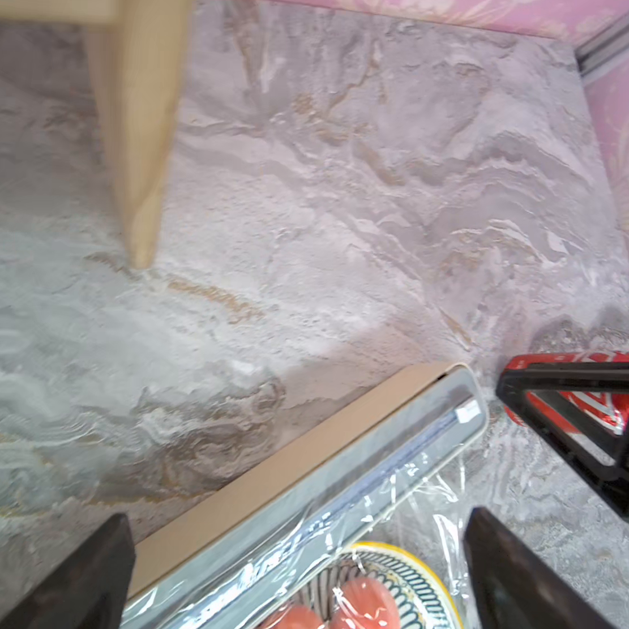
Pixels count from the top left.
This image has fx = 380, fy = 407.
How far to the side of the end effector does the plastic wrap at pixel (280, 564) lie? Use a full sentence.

The lateral shift required before the jaws line up with the plastic wrap at pixel (280, 564) is 1.2 centimeters left.

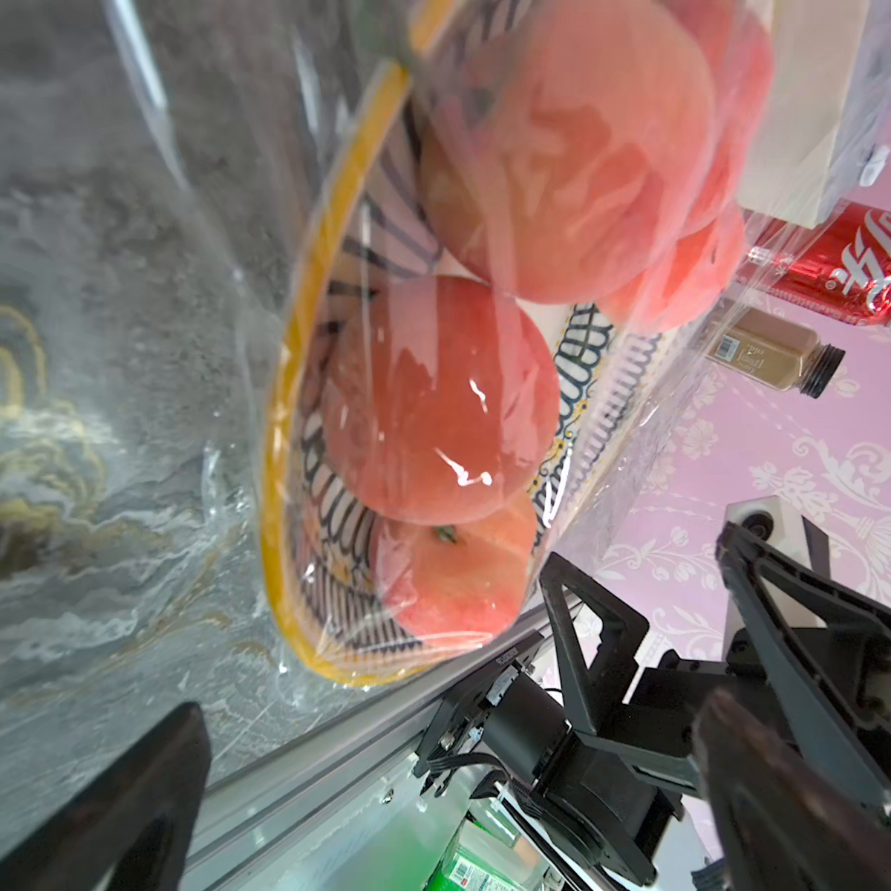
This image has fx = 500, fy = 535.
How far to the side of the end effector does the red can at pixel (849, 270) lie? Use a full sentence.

The lateral shift required before the jaws line up with the red can at pixel (849, 270) is 24.7 centimeters right.

